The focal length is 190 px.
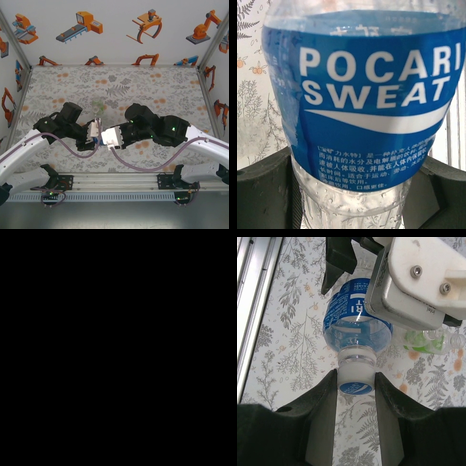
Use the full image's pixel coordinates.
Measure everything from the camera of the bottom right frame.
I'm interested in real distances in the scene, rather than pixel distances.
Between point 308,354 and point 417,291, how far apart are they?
0.333 m

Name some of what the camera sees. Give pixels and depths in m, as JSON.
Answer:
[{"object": "green bottle", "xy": [429, 339], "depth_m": 0.342}, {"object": "cap", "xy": [355, 388], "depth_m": 0.144}]

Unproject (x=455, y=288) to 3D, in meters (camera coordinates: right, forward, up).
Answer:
(0.053, 0.093, 0.032)

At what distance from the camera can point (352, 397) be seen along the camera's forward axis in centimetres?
44.6

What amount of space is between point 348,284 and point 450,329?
0.500 m

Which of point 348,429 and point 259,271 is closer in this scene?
point 259,271

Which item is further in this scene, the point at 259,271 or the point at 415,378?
the point at 415,378

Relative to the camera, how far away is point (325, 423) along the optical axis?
9.3 cm

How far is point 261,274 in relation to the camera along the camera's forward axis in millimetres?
351

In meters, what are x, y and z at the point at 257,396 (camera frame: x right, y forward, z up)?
(-0.179, 0.363, -0.085)

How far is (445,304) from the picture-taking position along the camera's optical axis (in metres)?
0.092

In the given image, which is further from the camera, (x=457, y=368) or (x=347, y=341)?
(x=457, y=368)

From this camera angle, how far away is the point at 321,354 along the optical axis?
0.408 m

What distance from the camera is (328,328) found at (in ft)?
0.555

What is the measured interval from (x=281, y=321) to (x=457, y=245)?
1.839 ft

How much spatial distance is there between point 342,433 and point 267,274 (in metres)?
0.375

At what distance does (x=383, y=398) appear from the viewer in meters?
0.097

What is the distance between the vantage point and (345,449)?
1.474ft
